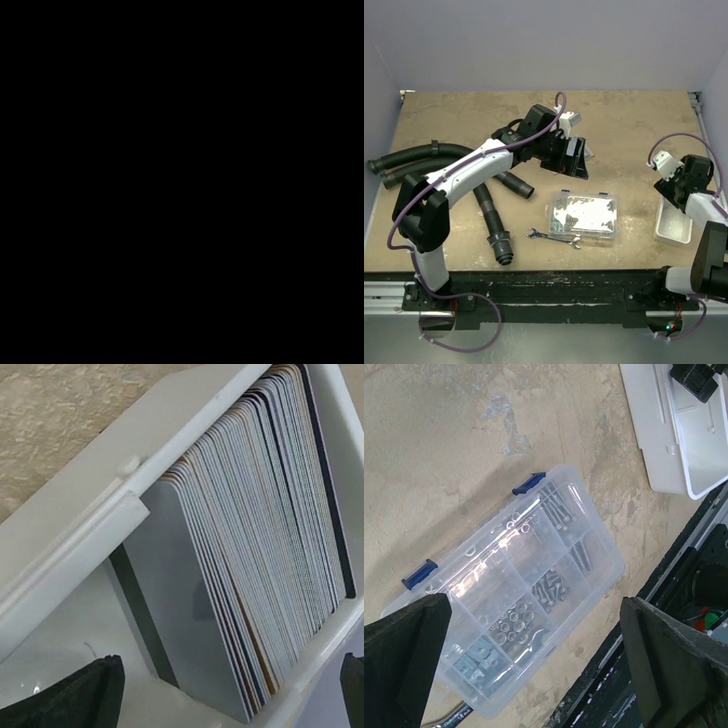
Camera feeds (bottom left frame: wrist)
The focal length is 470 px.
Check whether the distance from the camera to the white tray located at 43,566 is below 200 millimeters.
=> Yep
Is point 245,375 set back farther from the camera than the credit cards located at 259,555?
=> Nope
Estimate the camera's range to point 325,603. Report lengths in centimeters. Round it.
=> I'd estimate 16 centimeters.
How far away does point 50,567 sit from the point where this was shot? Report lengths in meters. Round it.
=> About 0.10 meters.
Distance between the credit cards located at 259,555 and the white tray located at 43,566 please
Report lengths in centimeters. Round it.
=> Around 6 centimeters, point to point.
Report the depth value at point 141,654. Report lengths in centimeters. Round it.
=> It's 19 centimeters away.
